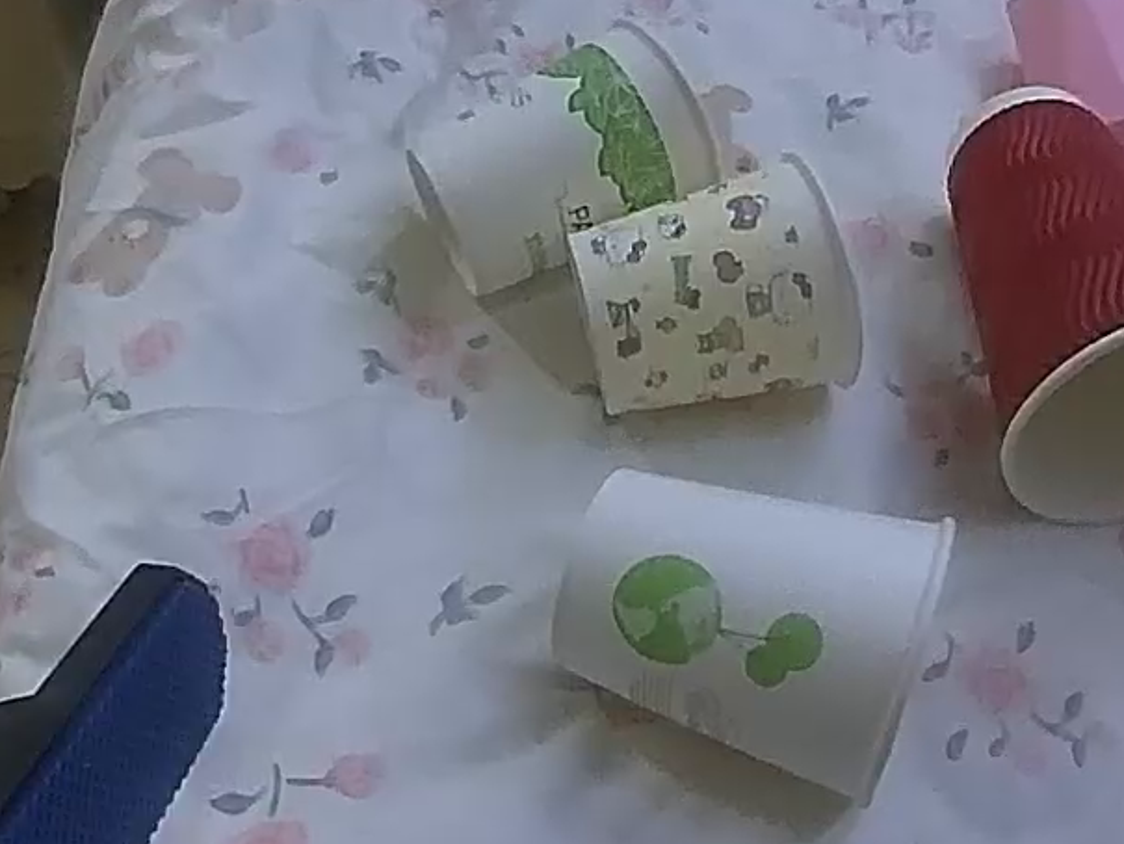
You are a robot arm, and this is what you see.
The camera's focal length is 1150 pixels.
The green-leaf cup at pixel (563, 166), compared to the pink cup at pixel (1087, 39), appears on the left side in the image.
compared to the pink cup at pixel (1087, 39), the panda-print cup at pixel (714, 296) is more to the left in this shot.
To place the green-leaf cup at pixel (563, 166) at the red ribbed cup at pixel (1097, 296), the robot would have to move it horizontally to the right in the image.
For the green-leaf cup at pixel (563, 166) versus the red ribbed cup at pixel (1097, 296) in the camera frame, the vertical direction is up.
